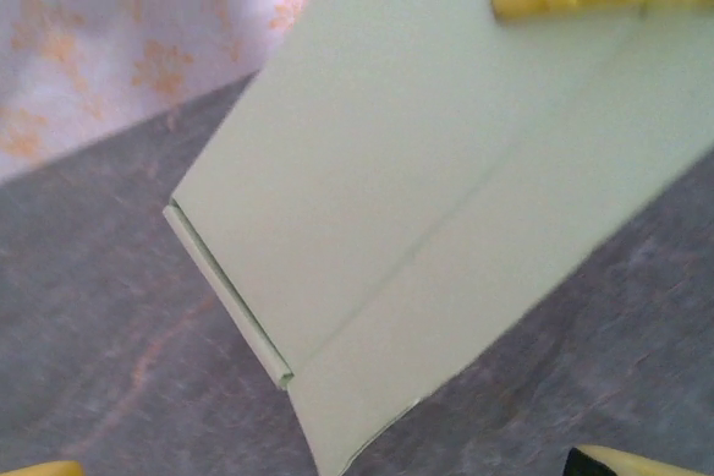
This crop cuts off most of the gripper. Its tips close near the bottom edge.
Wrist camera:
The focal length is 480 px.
the paper box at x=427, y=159 in-plane TCP correction ... Right by 30 millimetres, then up by 46 millimetres.
forward gap from the gripper tips along the approach axis to the paper box ... 75 millimetres.
